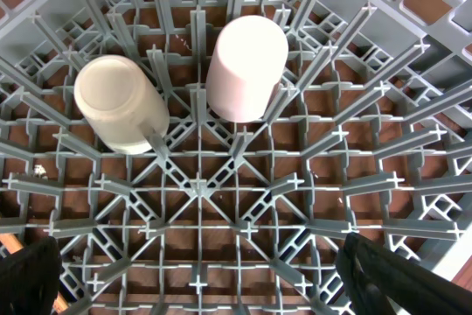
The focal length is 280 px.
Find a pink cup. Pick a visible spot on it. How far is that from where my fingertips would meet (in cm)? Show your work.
Where the fingertips would meet: at (194, 260), depth: about 9.5 cm
Pink cup: at (251, 52), depth: about 22.6 cm
Ahead = object depth - fingertip depth = 22.6 - 9.5 = 13.1 cm
Right of the fingertips: about 4.5 cm
Down from the fingertips: about -11.7 cm
Distance = sqrt(ahead^2 + right^2 + down^2) = sqrt(13.1^2 + 4.5^2 + (-11.7)^2) = 18.1 cm
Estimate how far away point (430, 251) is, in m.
0.282
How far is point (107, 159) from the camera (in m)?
0.314
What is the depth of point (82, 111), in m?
0.221
